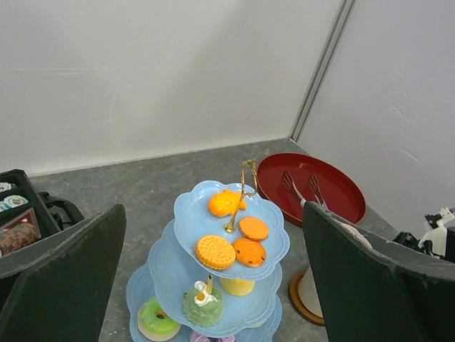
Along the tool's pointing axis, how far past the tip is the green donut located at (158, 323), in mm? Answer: 36 millimetres.
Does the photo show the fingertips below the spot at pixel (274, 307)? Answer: No.
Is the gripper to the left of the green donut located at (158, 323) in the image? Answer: No.
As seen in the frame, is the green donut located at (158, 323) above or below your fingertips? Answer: Below.
